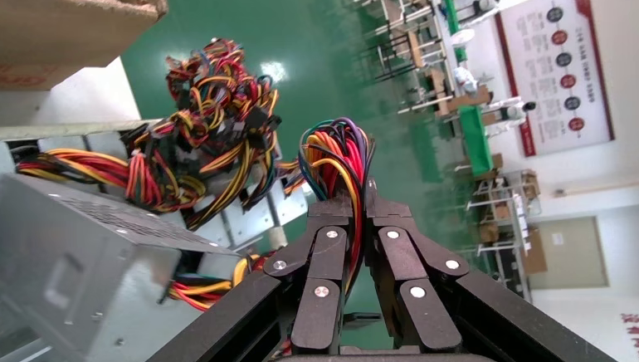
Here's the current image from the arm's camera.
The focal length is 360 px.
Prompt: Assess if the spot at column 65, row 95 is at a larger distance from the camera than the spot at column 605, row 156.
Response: No.

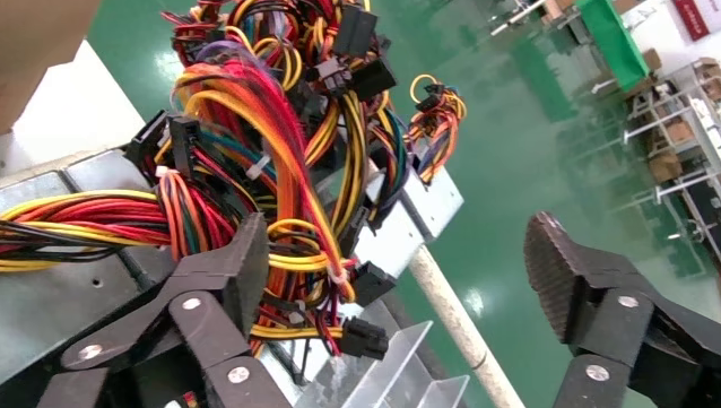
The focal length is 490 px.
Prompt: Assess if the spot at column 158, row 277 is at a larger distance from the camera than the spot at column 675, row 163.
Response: No.

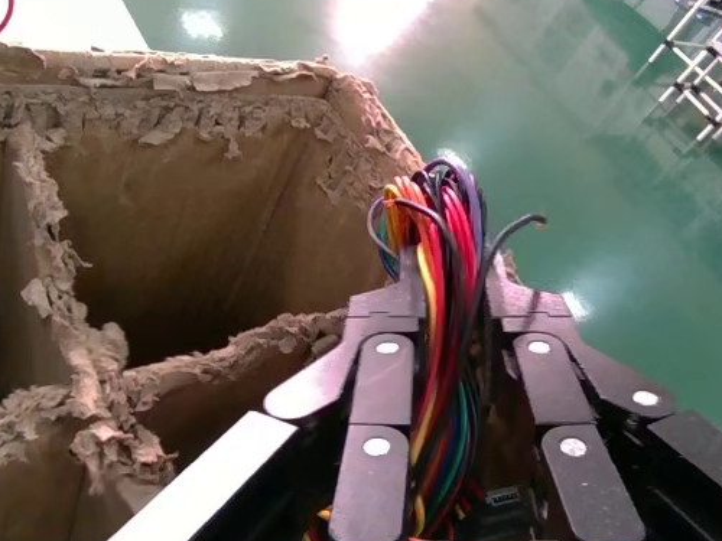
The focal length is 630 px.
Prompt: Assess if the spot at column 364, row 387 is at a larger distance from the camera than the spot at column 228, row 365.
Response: No.

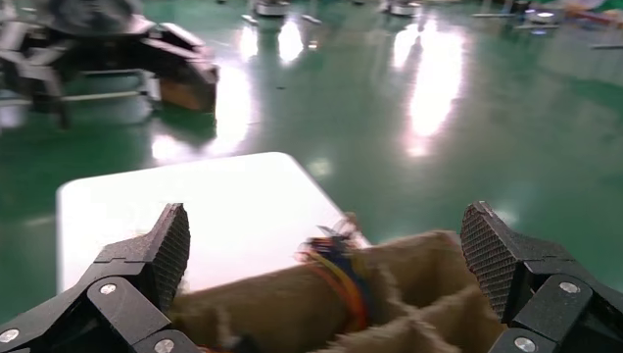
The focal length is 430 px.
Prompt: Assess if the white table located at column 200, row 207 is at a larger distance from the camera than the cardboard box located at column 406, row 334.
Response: Yes.

